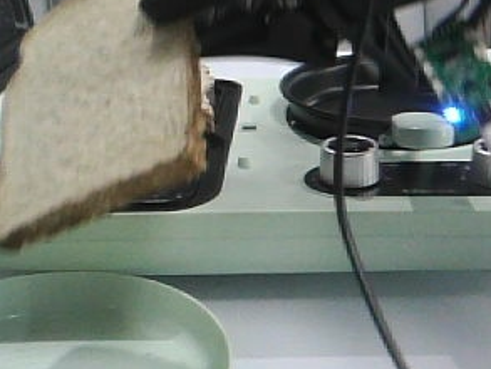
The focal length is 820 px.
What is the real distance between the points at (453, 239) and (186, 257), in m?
0.139
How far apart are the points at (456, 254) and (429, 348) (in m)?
0.052
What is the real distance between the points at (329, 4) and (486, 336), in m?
0.199
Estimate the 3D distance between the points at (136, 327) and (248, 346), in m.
0.058
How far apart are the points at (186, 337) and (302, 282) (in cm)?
9.5
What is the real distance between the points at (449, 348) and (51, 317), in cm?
20.7
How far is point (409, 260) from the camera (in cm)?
43.4
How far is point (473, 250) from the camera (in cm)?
43.0
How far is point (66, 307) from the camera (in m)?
0.434
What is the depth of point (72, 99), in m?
0.369
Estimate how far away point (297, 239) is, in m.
0.428
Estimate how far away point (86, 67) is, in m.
0.377
